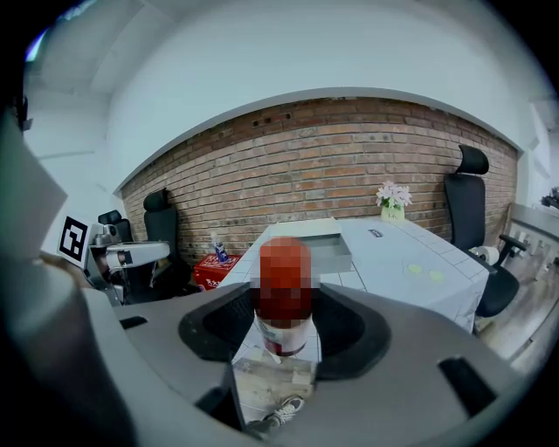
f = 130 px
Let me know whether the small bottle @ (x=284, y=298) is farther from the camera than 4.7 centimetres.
Yes
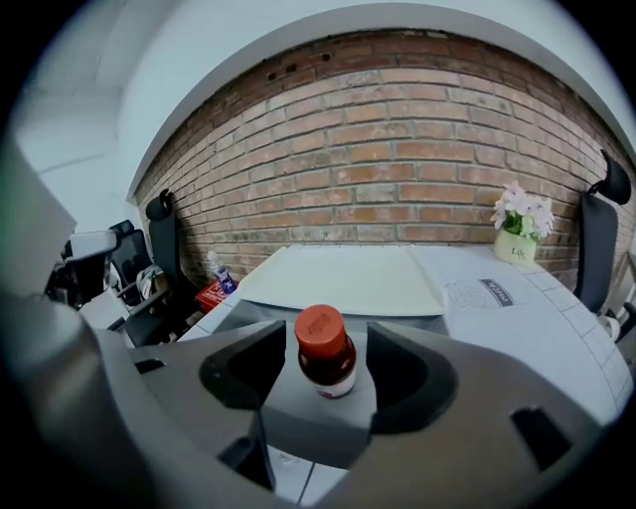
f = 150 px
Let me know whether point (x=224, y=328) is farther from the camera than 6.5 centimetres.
Yes
